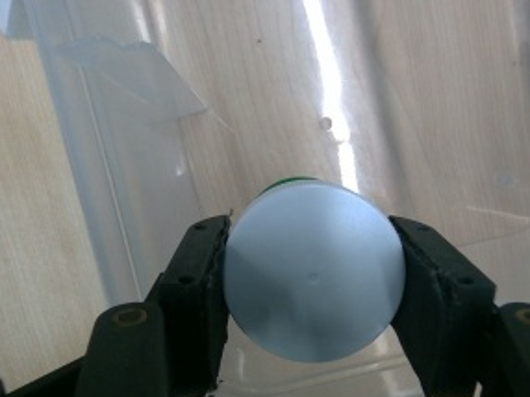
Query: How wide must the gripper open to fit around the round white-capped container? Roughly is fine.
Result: 0.04 metres
